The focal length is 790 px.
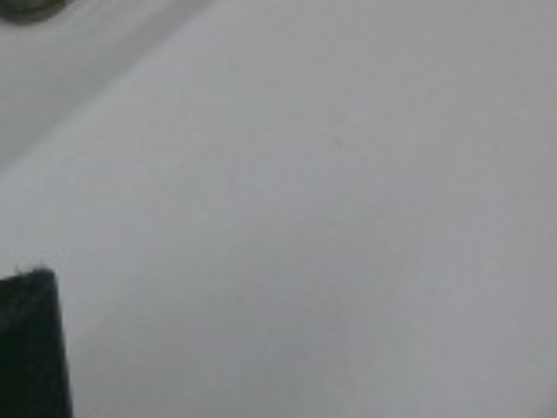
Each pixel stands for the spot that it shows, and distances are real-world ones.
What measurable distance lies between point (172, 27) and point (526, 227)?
11.2cm

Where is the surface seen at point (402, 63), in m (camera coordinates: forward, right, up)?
(0.217, 0.035, 0.040)

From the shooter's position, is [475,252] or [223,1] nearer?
[475,252]

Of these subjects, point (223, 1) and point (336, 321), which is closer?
point (336, 321)

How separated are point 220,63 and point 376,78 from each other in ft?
0.138

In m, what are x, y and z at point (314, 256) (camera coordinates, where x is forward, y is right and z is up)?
(0.175, 0.009, -0.011)

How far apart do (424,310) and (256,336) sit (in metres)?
0.036

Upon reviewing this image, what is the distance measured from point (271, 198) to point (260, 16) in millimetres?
68

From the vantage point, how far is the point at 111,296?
170 millimetres

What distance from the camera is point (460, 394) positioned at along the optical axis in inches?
6.01

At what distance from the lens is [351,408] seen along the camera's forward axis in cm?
15.1

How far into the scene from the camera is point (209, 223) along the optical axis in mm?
182

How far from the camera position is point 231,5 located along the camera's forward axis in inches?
9.18

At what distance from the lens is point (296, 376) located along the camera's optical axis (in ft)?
0.513

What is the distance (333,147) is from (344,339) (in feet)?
0.181

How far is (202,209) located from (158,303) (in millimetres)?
27

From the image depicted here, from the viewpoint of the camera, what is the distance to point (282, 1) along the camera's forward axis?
0.771ft

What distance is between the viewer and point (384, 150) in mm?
196

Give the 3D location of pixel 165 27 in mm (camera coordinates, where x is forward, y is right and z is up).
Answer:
(227, -30, 50)

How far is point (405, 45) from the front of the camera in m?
0.222
